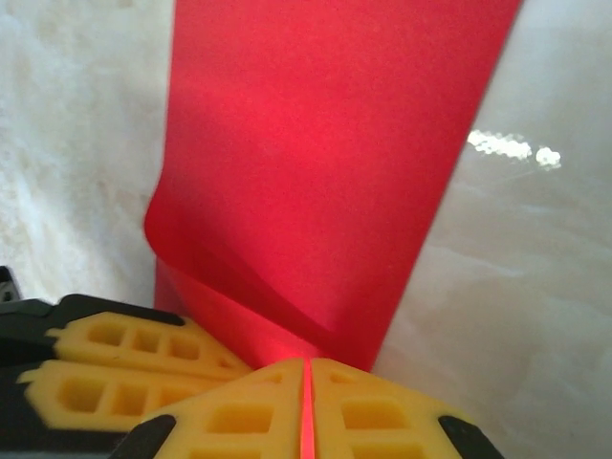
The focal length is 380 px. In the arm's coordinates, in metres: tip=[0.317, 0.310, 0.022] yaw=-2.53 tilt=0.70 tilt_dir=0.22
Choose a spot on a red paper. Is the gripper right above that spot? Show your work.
Red paper: pixel (321, 114)
Going straight down, the gripper lands at: (331, 358)
Gap right in the picture ~ -0.002 m
Gap up in the picture ~ 0.063 m
Picture right, in the arm's axes = (cos(yaw), sin(yaw)) = (cos(-2.53), sin(-2.53)) = (-0.819, -0.574)
Picture up, in the arm's axes = (-sin(yaw), cos(yaw)) = (0.574, -0.819)
Move = gap right * picture right + gap up * picture up = -0.002 * (-0.819, -0.574) + 0.063 * (0.574, -0.819) = (0.038, -0.050) m
New position = tip + move = (0.317, 0.310) + (0.038, -0.050) = (0.355, 0.260) m
Distance to move = sqrt(0.038**2 + (-0.050)**2) = 0.063 m
Lined up (within 0.02 m)? 0.063 >= 0.02, so no
